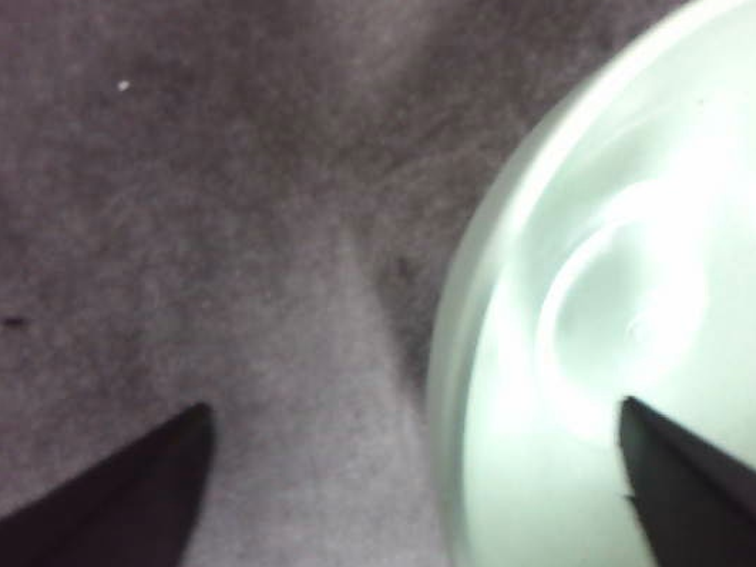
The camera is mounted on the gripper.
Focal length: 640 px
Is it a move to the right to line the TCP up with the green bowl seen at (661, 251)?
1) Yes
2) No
1)
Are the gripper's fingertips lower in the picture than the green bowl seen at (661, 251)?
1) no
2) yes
2)
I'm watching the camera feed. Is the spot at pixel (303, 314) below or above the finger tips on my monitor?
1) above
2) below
1)
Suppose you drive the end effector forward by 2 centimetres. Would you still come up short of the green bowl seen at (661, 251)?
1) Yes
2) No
1)
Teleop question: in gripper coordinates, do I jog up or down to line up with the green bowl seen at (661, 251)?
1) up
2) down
1)
